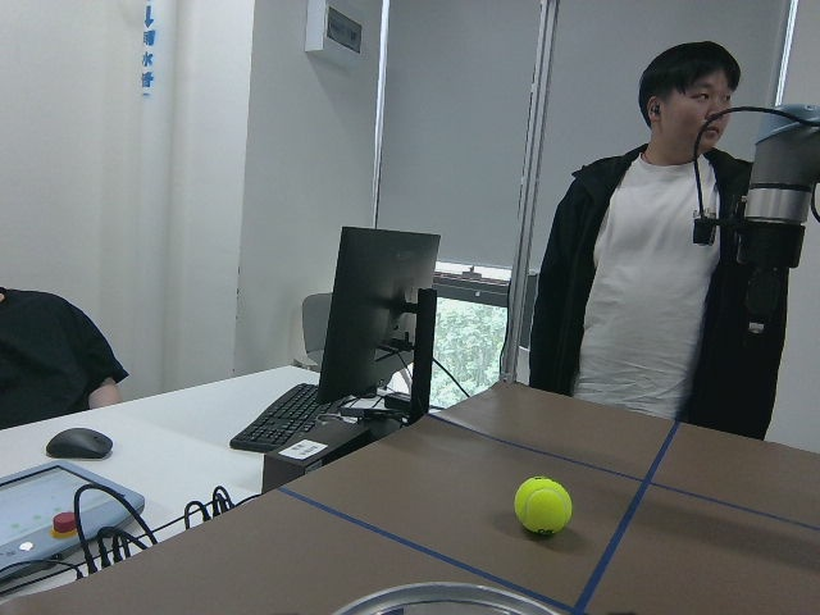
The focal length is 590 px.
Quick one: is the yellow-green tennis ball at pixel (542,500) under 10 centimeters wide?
Yep
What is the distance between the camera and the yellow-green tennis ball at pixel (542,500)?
71.6 centimeters or so.
